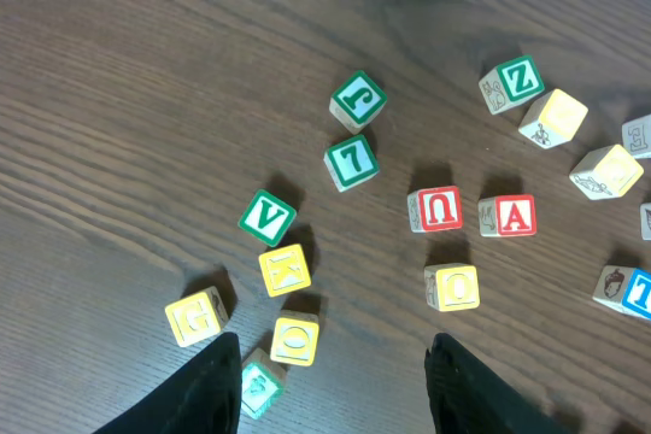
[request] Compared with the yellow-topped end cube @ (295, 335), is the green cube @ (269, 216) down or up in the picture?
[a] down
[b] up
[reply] b
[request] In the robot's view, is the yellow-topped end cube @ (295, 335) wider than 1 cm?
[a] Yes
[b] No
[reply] a
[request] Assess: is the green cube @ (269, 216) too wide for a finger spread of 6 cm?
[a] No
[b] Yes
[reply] a
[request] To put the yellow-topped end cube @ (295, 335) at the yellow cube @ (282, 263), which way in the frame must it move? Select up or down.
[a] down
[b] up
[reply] b
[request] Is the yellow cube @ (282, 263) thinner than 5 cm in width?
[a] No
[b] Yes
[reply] b
